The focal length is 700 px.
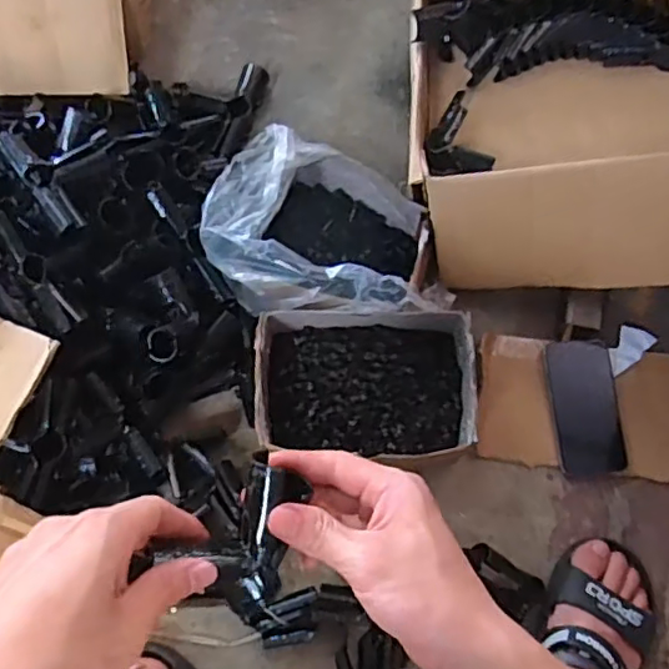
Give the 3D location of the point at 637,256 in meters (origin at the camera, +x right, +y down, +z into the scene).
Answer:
(0.308, -0.077, 0.720)

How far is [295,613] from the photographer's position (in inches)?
25.60

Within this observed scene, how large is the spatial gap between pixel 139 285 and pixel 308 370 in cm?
19.6

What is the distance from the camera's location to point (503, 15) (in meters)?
0.79

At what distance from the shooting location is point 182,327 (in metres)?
0.70

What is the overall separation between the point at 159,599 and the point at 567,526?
51.7 centimetres

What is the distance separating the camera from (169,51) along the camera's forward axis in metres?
0.94

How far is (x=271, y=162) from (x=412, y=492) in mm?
458

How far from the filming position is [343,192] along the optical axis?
81.8 cm

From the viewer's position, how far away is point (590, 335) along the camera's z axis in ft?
2.55

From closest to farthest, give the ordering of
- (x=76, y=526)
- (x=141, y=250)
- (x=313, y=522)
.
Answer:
(x=76, y=526), (x=313, y=522), (x=141, y=250)

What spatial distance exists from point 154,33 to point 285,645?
76.3 centimetres

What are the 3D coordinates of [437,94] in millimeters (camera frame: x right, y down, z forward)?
(117, -270, 821)

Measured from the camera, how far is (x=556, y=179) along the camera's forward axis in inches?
27.22

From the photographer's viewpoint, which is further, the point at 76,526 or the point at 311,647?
the point at 311,647

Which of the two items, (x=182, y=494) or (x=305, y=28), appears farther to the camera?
(x=305, y=28)

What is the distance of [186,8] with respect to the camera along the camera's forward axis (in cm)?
95.5

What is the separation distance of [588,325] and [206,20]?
2.051 ft

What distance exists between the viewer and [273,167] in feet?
2.37

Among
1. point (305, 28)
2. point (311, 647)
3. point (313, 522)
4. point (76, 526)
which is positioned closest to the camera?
point (76, 526)

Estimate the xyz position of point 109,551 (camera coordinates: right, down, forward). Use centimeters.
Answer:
(-10.0, 9.7, 30.9)

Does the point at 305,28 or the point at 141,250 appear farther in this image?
the point at 305,28

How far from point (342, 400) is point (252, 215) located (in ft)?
0.67
